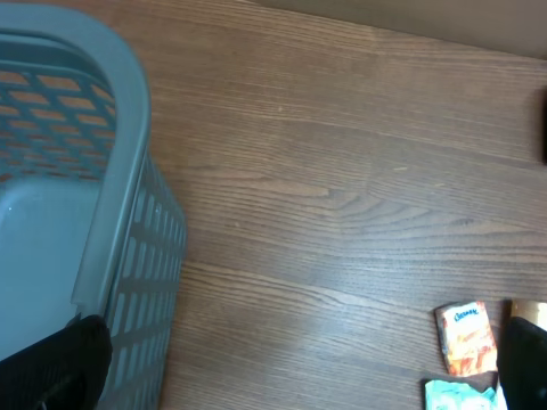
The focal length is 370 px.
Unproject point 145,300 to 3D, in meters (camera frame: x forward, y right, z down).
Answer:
(0.296, -0.100, 0.074)

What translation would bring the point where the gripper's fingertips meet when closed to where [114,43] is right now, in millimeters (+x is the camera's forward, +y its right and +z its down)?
(107, -90, -120)

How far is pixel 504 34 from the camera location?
0.49 meters

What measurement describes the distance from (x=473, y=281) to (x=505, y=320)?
0.188ft

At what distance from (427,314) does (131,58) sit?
15.90 inches

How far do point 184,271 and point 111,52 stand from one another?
302mm

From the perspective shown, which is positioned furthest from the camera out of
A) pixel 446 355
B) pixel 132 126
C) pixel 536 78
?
pixel 536 78

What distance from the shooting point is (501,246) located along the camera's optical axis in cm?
44.4

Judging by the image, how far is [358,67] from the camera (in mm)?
512

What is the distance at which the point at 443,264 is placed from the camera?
442 mm

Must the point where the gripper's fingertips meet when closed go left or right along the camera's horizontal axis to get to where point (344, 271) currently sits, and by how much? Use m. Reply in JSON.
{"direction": "right", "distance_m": 0.081}

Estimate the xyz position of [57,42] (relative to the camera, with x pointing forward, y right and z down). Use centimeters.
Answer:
(20.7, -11.6, -8.8)

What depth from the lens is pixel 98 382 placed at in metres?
0.09

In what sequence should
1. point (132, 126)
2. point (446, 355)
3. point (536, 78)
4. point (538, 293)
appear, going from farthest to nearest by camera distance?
1. point (536, 78)
2. point (538, 293)
3. point (446, 355)
4. point (132, 126)

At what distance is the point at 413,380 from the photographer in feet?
1.35

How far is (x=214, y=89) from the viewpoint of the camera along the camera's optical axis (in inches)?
20.16

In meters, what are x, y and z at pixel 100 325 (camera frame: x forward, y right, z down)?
(0.095, -0.043, 0.030)

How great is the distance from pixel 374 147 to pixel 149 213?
1.028 feet

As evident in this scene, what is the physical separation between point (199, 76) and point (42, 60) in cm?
30.8

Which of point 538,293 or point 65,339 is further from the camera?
point 538,293

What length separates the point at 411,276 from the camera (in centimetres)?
44.1

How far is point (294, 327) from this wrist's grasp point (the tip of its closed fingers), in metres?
0.36

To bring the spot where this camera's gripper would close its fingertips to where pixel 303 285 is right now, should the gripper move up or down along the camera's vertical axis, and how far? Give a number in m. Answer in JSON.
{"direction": "down", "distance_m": 0.063}

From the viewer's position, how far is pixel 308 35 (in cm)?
52.7

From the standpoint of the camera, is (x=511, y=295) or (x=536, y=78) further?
(x=536, y=78)

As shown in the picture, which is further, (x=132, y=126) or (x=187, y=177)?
(x=187, y=177)

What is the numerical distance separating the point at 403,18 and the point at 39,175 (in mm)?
518
